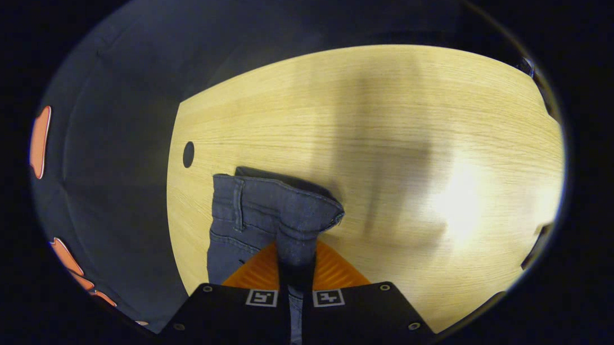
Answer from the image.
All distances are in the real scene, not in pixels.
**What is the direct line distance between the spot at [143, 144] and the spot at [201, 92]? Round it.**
~20 cm

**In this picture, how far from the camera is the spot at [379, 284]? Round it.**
Depth: 7 cm.

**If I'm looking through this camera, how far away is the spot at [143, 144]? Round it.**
I'd estimate 29 cm.

